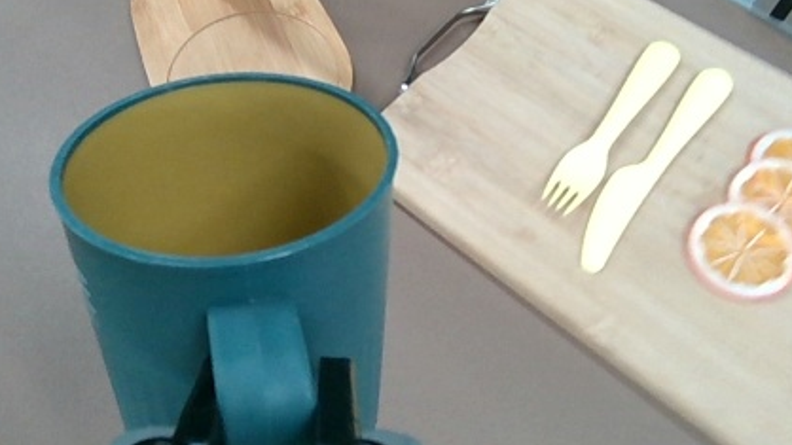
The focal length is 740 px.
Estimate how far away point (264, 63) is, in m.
0.516
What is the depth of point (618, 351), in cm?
39.6
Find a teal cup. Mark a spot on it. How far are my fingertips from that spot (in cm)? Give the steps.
Where the fingertips would meet: at (276, 429), depth ≈ 16.4 cm
Teal cup: at (222, 199), depth ≈ 21.2 cm
Forward = object depth − fingertip depth = 21.2 − 16.4 = 4.8 cm
Right of the fingertips ≈ -1.8 cm
Down from the fingertips ≈ -4.9 cm
Total distance = √(forward² + right² + down²) = √(4.8² + (-1.8)² + (-4.9)²) = 7.1 cm
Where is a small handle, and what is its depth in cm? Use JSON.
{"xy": [654, 67], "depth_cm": 48.3}
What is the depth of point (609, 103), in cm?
47.7
